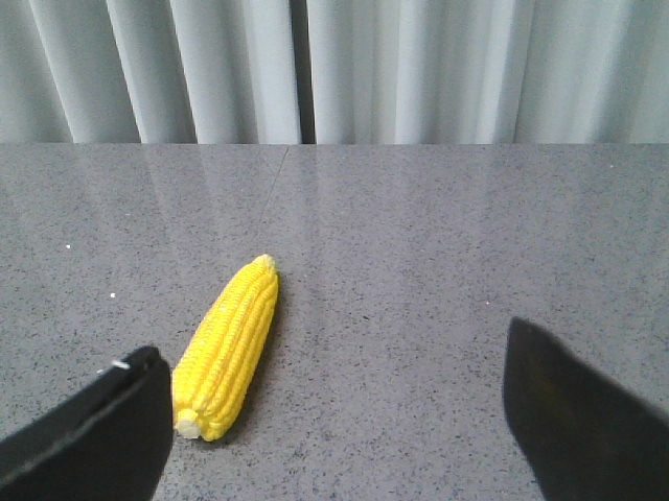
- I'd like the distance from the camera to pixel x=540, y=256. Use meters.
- 0.503 meters.
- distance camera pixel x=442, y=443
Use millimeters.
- 337 millimeters.
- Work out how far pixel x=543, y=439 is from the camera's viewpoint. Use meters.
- 0.100 meters.
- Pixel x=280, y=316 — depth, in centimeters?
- 44.4 centimeters.
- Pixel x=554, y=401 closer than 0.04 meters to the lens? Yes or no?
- No.
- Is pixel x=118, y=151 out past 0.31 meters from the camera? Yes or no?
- Yes.
